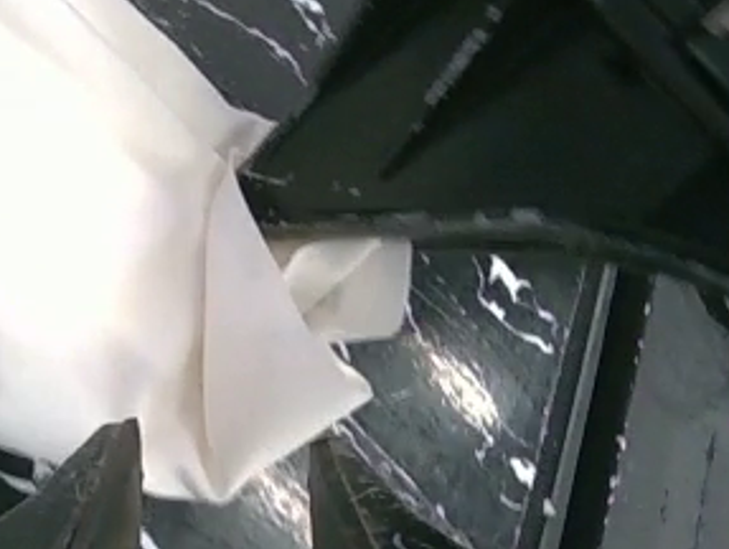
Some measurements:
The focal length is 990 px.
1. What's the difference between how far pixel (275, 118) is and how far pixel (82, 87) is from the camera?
5.0 cm
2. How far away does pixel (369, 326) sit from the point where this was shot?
23.0 cm
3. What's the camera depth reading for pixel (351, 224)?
18.2 cm
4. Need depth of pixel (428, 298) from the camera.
26.4 cm
